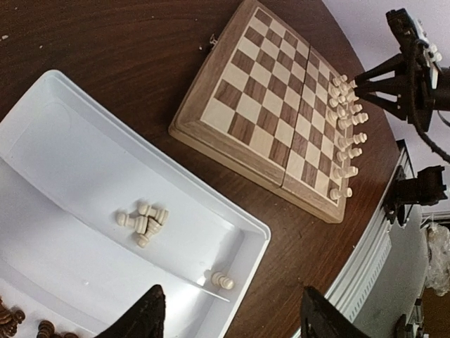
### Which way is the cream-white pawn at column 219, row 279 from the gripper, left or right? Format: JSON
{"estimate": "left"}

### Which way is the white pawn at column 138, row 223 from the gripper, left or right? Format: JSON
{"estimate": "left"}

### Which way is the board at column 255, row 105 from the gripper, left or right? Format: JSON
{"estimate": "right"}

